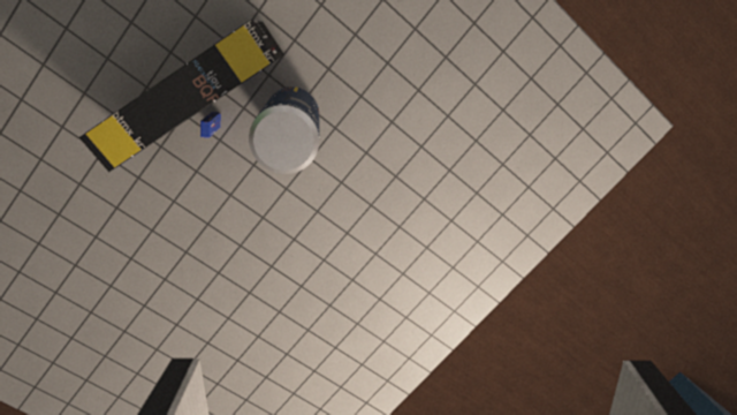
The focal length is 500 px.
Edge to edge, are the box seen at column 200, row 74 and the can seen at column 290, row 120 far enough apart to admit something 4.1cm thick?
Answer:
No
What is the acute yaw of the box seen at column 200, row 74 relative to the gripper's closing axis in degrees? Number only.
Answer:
32
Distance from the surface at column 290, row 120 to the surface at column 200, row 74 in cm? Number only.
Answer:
8.6
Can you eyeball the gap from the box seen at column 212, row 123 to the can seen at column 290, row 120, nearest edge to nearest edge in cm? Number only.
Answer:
4.4
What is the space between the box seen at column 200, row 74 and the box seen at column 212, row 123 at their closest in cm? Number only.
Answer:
0.7
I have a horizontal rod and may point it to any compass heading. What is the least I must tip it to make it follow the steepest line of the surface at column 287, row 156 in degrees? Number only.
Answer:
0
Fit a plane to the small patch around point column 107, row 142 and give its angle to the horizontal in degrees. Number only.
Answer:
0
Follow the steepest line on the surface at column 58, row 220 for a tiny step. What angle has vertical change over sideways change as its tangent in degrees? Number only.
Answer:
0
